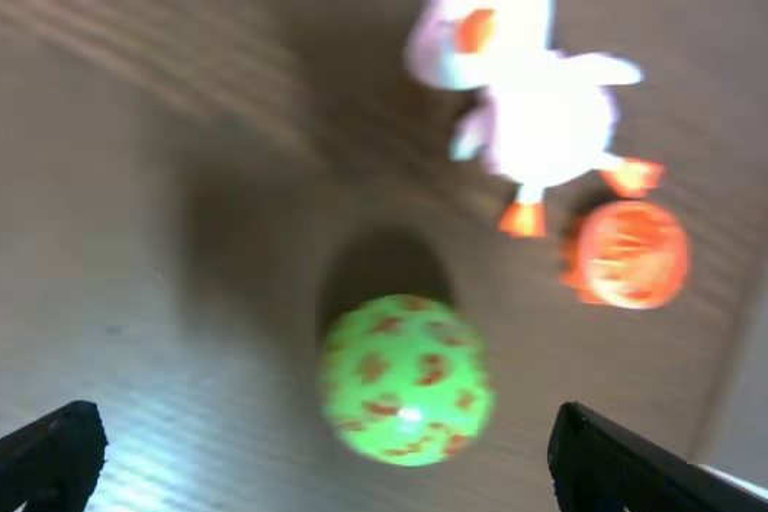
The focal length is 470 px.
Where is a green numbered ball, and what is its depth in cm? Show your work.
Location: (407, 392)
Opposite edges: (407, 296), (407, 464)
Apparent size = 464 − 296 = 168 px
Real size ≈ 6.1 cm
Depth = focal length × real size ÷ apparent size = 470 × 6.1 ÷ 168 = 17.1 cm
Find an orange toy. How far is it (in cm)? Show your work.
Location: (629, 245)
Opposite edges: (625, 202), (625, 308)
Apparent size = 308 − 202 = 106 px
Real size ≈ 5.1 cm
Depth = focal length × real size ÷ apparent size = 470 × 5.1 ÷ 106 = 22.6 cm
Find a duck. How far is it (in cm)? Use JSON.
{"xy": [539, 129], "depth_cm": 20.3}
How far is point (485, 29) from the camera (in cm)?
19.2
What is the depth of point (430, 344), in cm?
16.4
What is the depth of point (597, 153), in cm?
20.8
